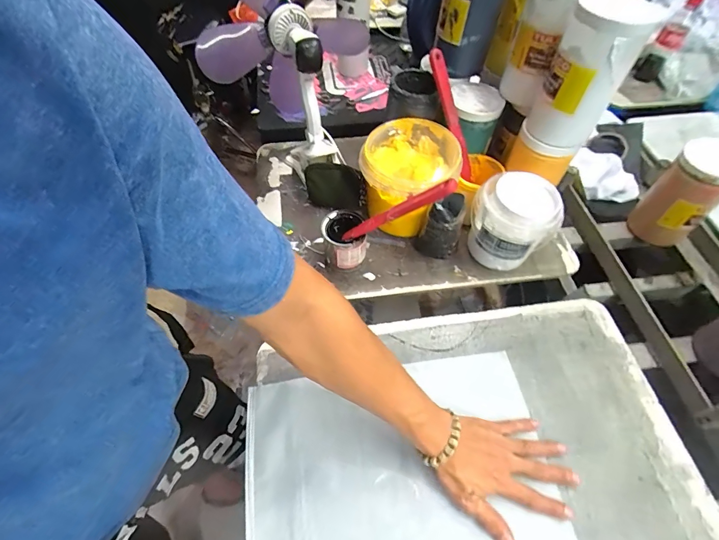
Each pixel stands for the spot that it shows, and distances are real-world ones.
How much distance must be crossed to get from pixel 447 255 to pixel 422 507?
38.2 cm

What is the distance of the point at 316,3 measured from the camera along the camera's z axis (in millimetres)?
1299

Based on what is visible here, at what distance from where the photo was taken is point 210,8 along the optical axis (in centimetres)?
159.9

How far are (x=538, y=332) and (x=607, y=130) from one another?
0.496m

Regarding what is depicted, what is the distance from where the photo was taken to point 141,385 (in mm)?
398

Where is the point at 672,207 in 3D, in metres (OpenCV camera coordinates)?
(0.503, -0.101, 0.603)

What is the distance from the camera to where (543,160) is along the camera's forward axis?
1.905 feet

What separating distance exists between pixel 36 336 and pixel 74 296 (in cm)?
2.8

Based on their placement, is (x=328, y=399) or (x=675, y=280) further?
(x=675, y=280)

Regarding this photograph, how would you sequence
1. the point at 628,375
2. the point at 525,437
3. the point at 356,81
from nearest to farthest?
the point at 525,437
the point at 628,375
the point at 356,81

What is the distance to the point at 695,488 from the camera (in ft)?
1.523

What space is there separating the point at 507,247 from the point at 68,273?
540mm

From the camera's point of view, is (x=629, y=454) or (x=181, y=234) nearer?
(x=181, y=234)

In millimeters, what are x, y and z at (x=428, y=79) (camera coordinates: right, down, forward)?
(126, -347, 685)

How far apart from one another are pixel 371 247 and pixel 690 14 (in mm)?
832

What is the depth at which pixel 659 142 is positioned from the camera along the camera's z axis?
2.603 feet

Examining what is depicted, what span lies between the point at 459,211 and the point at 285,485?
432 mm

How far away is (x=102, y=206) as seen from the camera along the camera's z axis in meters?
0.199

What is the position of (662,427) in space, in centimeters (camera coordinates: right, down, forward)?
(40.5, 21.0, 50.3)

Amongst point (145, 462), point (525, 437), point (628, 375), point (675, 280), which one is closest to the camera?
point (145, 462)

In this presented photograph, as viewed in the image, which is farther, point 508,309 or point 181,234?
point 508,309

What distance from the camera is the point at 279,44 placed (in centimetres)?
66.6

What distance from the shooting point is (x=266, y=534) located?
0.439 metres
